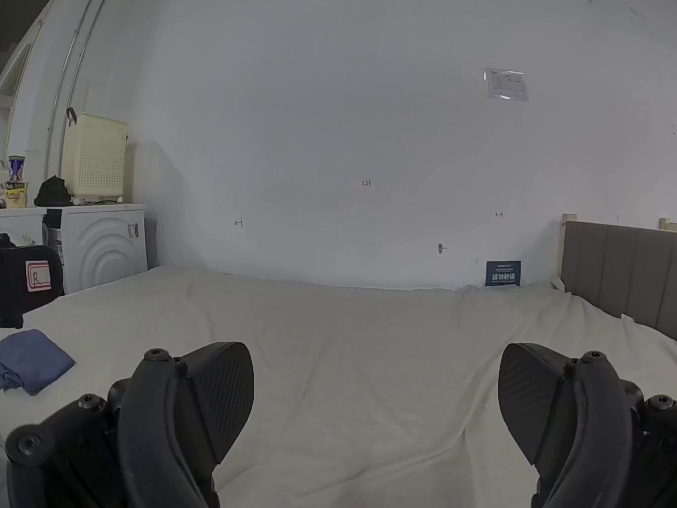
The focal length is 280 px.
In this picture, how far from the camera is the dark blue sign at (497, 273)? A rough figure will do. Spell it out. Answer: one hundred twenty-one centimetres
